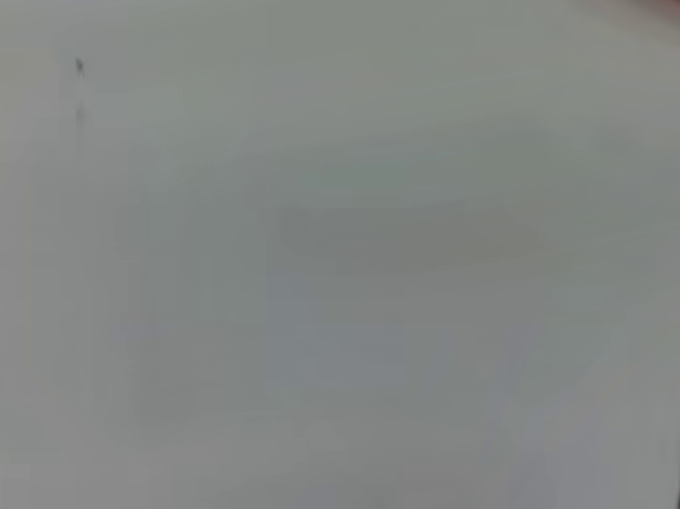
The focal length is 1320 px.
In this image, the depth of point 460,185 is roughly 45.6 cm.
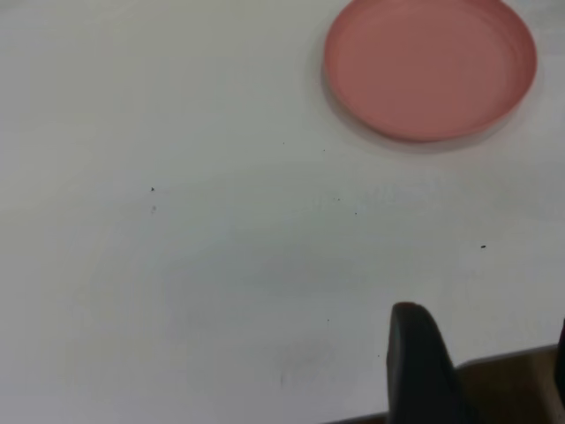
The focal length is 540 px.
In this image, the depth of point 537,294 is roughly 42.0 cm.
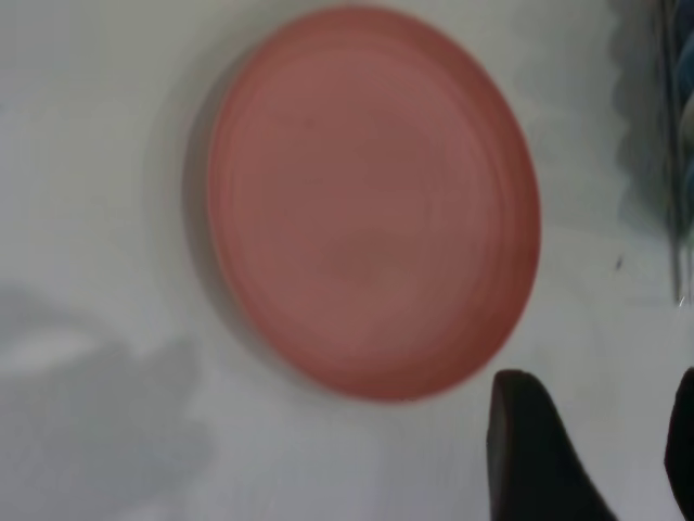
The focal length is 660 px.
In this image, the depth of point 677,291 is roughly 47.3 cm.
